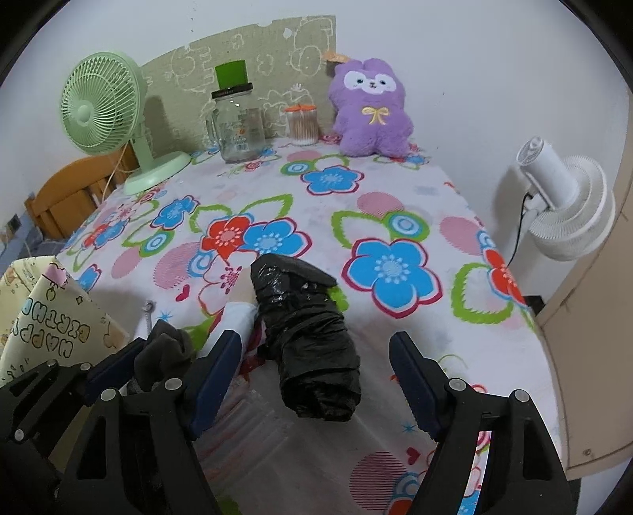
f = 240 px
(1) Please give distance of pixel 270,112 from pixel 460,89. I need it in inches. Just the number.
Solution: 16.8
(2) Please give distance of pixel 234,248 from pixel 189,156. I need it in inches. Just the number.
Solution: 15.2
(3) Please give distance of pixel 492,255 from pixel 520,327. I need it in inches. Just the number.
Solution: 3.2
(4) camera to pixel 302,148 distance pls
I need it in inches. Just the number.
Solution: 16.1
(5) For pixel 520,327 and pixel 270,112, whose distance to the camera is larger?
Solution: pixel 270,112
